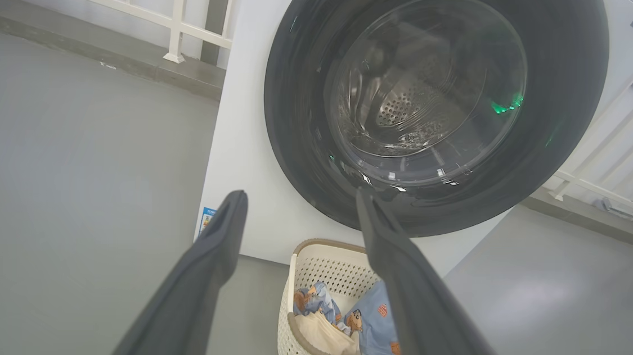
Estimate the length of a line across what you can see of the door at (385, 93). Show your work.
Real span ≈ 47.8 cm
Edge pixels: (264, 93), (601, 93)
Span in the image = 601 - 264 = 337 px
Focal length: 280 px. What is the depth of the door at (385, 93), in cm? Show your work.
Distance = focal length × real span / span in the image = 280 × 47.8 / 337 = 39.7 cm
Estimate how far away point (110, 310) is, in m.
0.466
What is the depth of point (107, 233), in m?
0.573
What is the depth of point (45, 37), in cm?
108.3
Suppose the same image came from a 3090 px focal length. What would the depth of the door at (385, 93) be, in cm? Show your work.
Distance = focal length × real span / span in the image = 3090 × 47.8 / 337 = 438.3 cm
